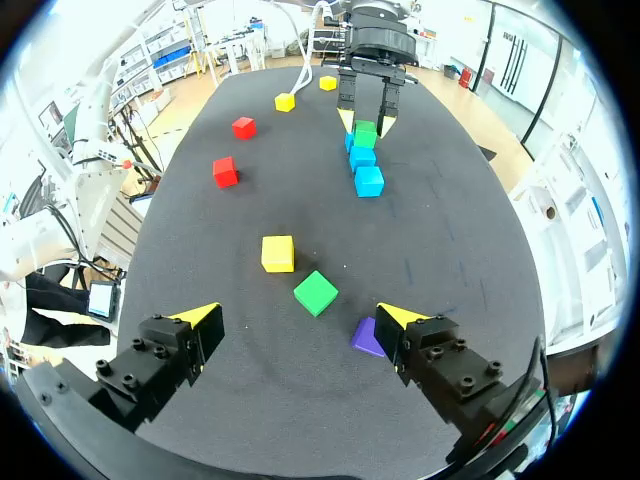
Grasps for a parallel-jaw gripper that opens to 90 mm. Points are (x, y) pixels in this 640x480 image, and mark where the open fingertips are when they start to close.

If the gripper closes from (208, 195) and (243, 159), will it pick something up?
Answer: Yes

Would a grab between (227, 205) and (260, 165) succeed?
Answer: No

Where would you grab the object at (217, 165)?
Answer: [[211, 180], [244, 171]]

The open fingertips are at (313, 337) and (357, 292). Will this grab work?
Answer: No

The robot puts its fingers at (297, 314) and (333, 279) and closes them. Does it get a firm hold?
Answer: Yes

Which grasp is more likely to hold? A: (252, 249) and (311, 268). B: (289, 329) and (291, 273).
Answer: A

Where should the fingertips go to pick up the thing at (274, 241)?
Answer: [[257, 259], [304, 257]]

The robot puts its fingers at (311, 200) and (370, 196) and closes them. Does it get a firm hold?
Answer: No

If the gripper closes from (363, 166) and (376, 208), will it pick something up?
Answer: No

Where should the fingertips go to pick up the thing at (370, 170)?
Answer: [[346, 185], [386, 185]]

